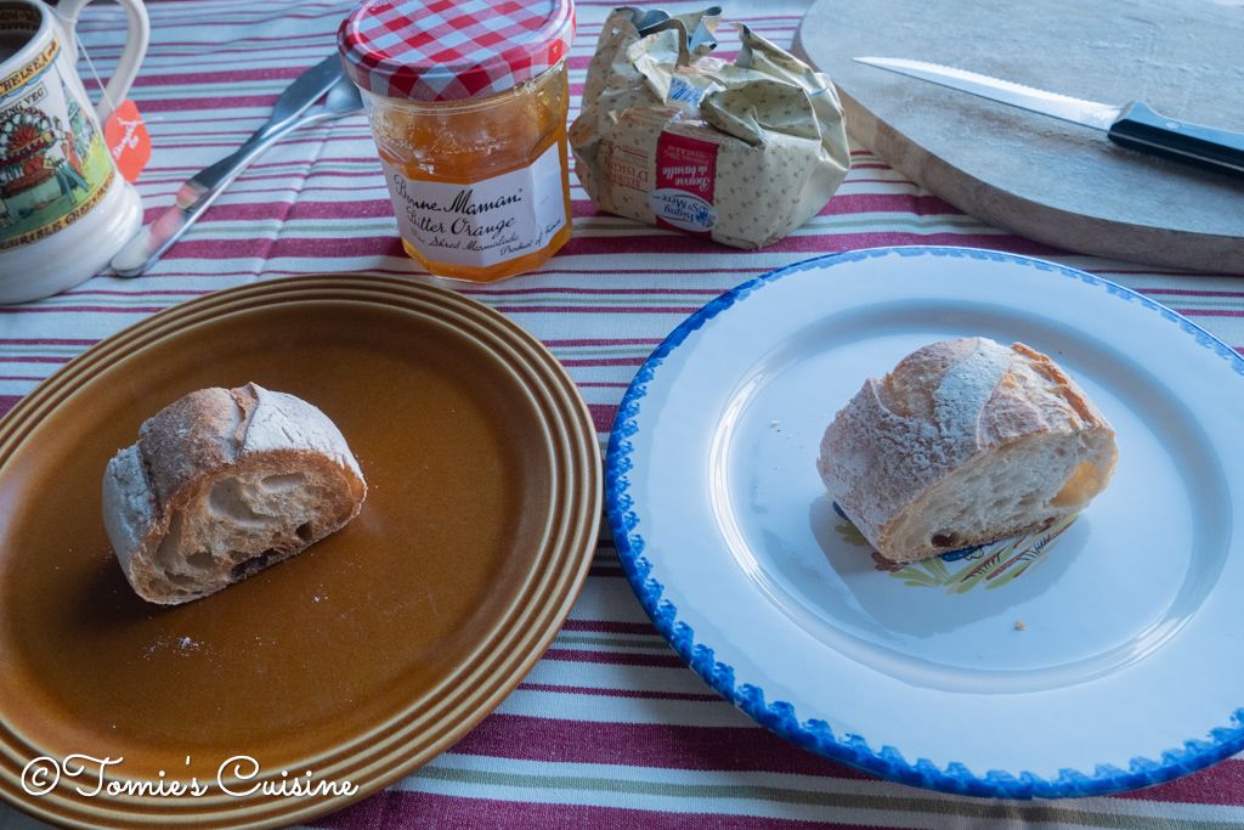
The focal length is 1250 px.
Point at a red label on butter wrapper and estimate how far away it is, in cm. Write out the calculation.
Position in the image: (684, 185)
Edges: (682, 136), (686, 231)
Size in pixels = √((686 - 682)² + (231 - 136)²) = 95 px
Physical size ≈ 3.8 cm
Depth = focal length · physical size / size in pixels = 1250 · 3.8 / 95 = 50.0 cm
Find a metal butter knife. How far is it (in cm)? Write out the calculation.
Position in the image: (239, 161)
Edges: (114, 270), (341, 71)
Size in pixels = √((341 - 114)² + (270 - 71)²) = 302 px
Physical size ≈ 13.7 cm
Depth = focal length · physical size / size in pixels = 1250 · 13.7 / 302 = 56.7 cm
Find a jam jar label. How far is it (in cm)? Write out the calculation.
Position in the image: (480, 212)
Edges: (399, 219), (565, 204)
Size in pixels = √((565 - 399)² + (219 - 204)²) = 167 px
Physical size ≈ 6.4 cm
Depth = focal length · physical size / size in pixels = 1250 · 6.4 / 167 = 47.9 cm
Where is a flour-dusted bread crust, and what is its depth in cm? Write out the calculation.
Position in the image: (965, 450)
Edges: (823, 474), (1108, 424)
Size in pixels = √((1108 - 823)² + (474 - 424)²) = 289 px
Physical size ≈ 8.9 cm
Depth = focal length · physical size / size in pixels = 1250 · 8.9 / 289 = 38.5 cm
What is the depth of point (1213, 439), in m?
0.411
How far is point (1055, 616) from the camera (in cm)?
37.6
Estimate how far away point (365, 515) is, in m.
0.419
